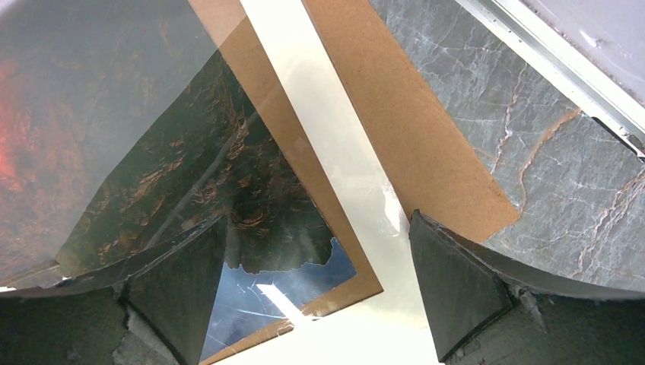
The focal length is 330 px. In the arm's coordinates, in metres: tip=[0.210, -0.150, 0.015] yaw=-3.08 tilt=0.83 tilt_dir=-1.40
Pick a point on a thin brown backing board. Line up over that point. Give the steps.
Thin brown backing board: pixel (444, 184)
Spot straight below the gripper: (319, 217)
Gap right in the picture: about 0.058 m
Gap up in the picture: about 0.016 m
Picture right, in the arm's axes = (cos(yaw), sin(yaw)) = (cos(-3.08), sin(-3.08)) = (-0.998, -0.062)
Picture up, in the arm's axes = (-sin(yaw), cos(yaw)) = (0.062, -0.998)
Move = gap right * picture right + gap up * picture up = 0.058 * (-0.998, -0.062) + 0.016 * (0.062, -0.998) = (-0.057, -0.020) m
Goal = tip + move = (0.210, -0.150) + (-0.057, -0.020) = (0.153, -0.170) m
Length of the move = sqrt((-0.057)^2 + (-0.020)^2) = 0.060 m
Lined up to begin with (within 0.02 m)? 0.060 >= 0.02, so no
